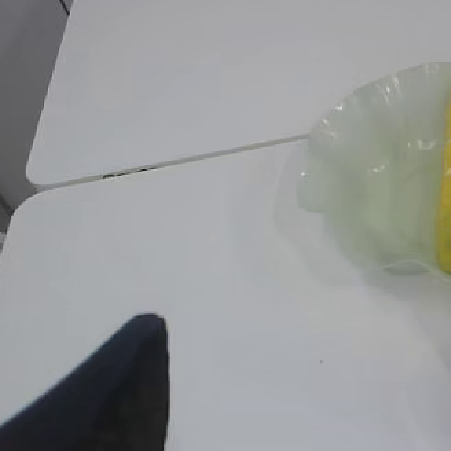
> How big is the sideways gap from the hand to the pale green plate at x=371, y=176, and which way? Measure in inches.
1.7 right
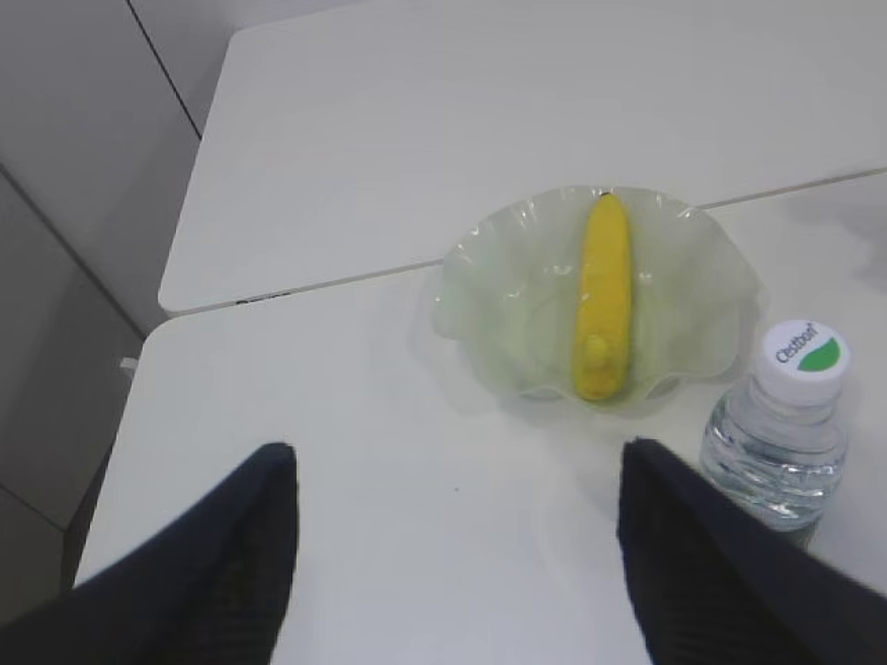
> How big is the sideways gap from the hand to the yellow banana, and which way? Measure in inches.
4.3 right
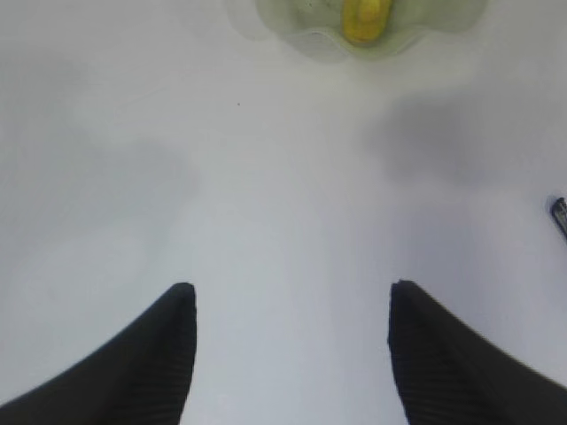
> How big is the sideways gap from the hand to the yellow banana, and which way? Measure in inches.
1.9 right
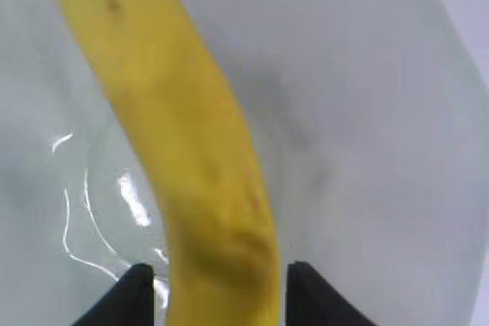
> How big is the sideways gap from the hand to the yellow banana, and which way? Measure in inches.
0.7 left
